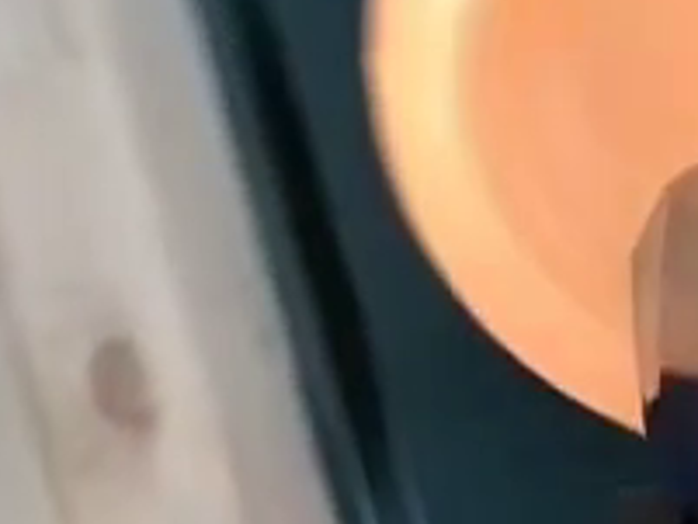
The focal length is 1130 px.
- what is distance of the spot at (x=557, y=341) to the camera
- 340 millimetres
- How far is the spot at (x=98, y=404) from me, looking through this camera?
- 386 millimetres
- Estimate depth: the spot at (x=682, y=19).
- 369 millimetres
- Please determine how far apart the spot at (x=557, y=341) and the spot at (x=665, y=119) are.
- 87 millimetres
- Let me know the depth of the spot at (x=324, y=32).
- 389 millimetres
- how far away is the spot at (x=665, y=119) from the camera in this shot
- 366 millimetres
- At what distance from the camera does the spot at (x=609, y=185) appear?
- 365 millimetres
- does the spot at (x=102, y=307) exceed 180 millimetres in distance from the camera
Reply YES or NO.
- YES
